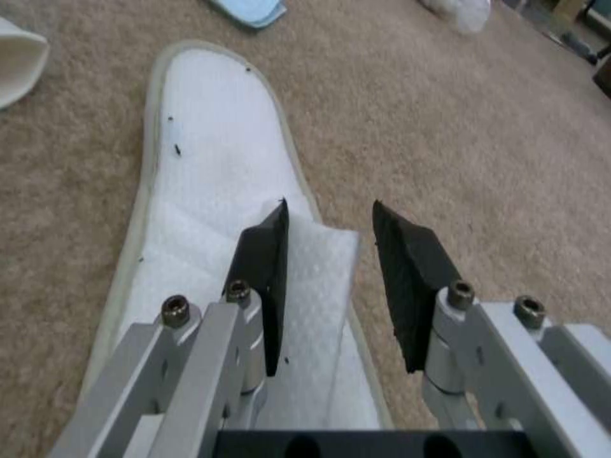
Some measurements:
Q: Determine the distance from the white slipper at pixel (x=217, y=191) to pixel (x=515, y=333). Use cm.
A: 14.5
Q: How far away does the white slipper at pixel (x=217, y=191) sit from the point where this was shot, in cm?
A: 17.1
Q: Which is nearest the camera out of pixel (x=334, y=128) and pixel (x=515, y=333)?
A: pixel (x=515, y=333)
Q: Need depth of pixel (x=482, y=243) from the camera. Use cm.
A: 26.2
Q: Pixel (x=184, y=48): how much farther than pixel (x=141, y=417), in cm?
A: 15.7
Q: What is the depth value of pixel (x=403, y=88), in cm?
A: 36.7
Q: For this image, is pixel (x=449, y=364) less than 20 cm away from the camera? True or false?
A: true
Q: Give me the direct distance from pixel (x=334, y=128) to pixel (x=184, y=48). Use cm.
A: 12.6
